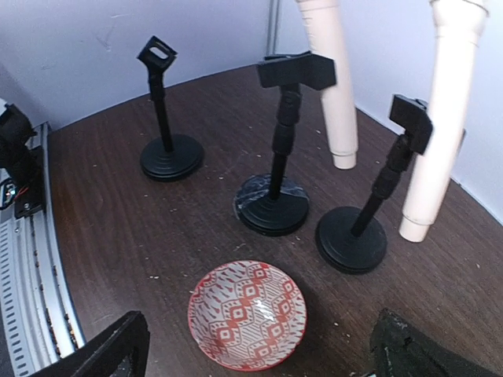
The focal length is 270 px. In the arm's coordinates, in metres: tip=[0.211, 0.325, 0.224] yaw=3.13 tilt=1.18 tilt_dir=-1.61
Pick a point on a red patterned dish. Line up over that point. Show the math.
Red patterned dish: at (247, 306)
Where the gripper would land: (249, 366)
Error right in the image ≈ -0.002 m
Error up in the image ≈ 0.075 m
Image right, in the arm's axes = (cos(yaw), sin(yaw)) = (cos(3.13), sin(3.13)) = (-1.000, 0.012)
Image up, in the arm's axes = (-sin(yaw), cos(yaw)) = (-0.012, -1.000)
Move = error right × image right + error up × image up = -0.002 × (-1.000, 0.012) + 0.075 × (-0.012, -1.000) = (0.001, -0.075) m
Goal = tip + move = (0.211, 0.325) + (0.001, -0.075) = (0.212, 0.250) m
Length of the move = √(0.001² + (-0.075)²) = 0.075 m
Lined up to begin with (within 0.02 m)? 0.075 ≥ 0.02, so no
